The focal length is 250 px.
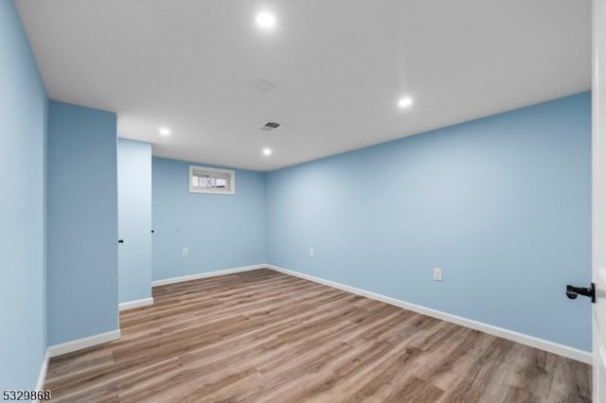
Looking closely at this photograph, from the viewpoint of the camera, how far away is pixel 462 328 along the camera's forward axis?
2.77m

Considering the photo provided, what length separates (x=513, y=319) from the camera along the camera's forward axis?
251cm

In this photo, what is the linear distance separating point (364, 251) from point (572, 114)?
270 cm

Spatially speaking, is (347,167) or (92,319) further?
(347,167)

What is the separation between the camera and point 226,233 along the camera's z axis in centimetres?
542

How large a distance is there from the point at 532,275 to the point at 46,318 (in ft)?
14.6

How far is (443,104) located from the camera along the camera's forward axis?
2477 millimetres

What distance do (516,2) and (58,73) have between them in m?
2.99

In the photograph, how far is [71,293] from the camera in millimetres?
2365

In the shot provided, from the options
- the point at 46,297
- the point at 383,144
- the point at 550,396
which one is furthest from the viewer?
the point at 383,144

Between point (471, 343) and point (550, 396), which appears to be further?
point (471, 343)

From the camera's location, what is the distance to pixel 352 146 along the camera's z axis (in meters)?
3.96

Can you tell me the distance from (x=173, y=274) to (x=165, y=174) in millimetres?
1856

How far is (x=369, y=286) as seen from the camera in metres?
3.85

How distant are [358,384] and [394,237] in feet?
6.77

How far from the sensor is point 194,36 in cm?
151

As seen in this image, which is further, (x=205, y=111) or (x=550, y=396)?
(x=205, y=111)

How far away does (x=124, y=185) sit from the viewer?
3355 millimetres

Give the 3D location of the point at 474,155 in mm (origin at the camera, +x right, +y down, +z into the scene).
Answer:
(1919, -513, 2840)

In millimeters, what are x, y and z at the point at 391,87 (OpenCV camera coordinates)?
(751, -968, 2158)

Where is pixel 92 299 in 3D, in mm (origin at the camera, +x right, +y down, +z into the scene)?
(-2045, 951, 2469)

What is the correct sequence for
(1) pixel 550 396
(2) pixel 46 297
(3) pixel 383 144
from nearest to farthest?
(1) pixel 550 396, (2) pixel 46 297, (3) pixel 383 144

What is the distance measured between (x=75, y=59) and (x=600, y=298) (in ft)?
9.57
